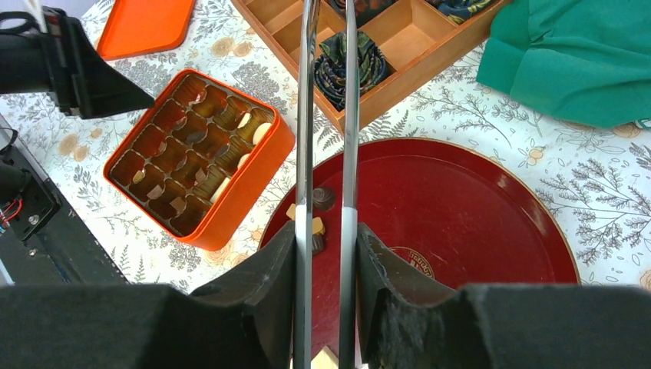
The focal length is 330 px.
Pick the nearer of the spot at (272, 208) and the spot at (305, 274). the spot at (305, 274)
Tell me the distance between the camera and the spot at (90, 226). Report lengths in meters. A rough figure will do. 0.47 m
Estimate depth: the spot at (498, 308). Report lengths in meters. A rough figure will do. 0.03 m
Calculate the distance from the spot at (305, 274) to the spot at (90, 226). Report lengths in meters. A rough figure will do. 0.48 m
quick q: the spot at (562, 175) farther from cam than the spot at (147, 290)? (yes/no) yes
